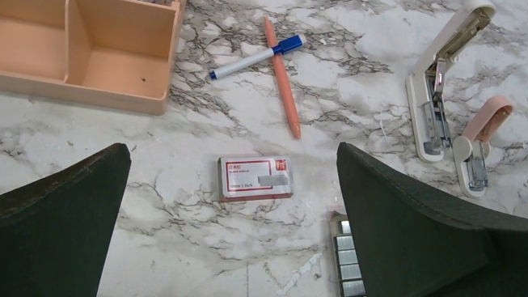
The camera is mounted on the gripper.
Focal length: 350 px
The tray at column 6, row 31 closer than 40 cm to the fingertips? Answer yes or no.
Yes
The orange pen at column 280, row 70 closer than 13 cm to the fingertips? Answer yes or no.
No
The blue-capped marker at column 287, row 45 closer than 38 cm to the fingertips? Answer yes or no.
Yes
